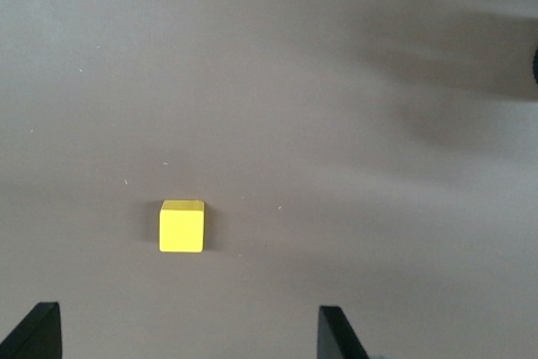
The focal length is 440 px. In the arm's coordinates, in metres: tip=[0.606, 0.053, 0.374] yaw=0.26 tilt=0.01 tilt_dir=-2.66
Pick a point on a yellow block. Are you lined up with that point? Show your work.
Yellow block: at (180, 216)
Where the gripper would land: (213, 169)
Gap right in the picture ≈ -0.037 m
Gap up in the picture ≈ -0.047 m
Picture right, in the arm's axes = (cos(yaw), sin(yaw)) = (cos(0.26), sin(0.26)) = (0.966, 0.257)
Picture up, in the arm's axes = (-sin(yaw), cos(yaw)) = (-0.257, 0.966)
Move = gap right × picture right + gap up × picture up = -0.037 × (0.966, 0.257) + (-0.047) × (-0.257, 0.966) = (-0.024, -0.055) m
Goal = tip + move = (0.606, 0.053) + (-0.024, -0.055) = (0.582, -0.002) m
Distance to move = √((-0.024)² + (-0.055)²) = 0.060 m
Lined up (within 0.02 m)? 0.060 ≥ 0.02, so no
